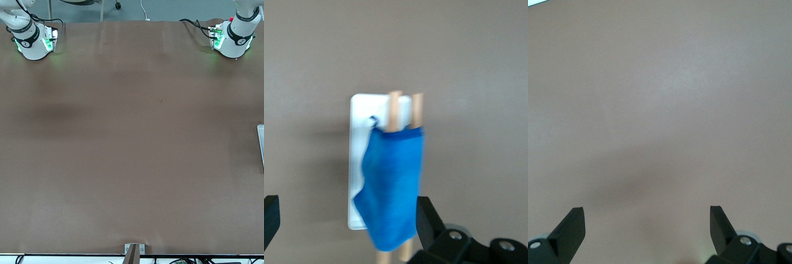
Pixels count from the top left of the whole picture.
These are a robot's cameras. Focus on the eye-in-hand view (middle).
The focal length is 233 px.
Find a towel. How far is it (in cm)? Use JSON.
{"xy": [393, 183], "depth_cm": 29.7}
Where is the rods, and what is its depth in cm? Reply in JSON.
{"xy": [395, 104], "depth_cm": 28.8}
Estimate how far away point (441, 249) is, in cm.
9.4
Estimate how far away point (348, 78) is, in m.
0.410
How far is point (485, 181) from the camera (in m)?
0.467
